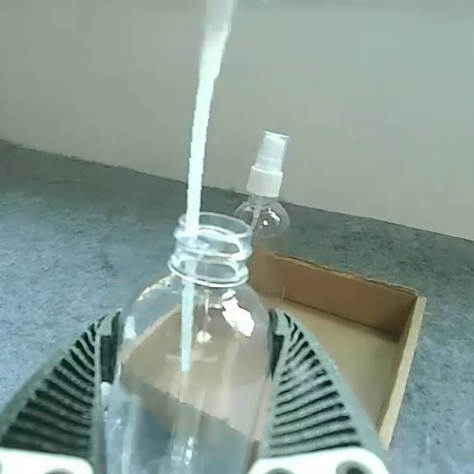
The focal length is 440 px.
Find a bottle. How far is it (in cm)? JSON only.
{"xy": [176, 422], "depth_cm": 11.4}
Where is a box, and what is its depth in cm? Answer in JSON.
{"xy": [365, 320], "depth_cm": 33.6}
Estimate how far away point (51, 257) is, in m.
0.432
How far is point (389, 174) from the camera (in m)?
0.444
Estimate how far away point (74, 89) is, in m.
0.587
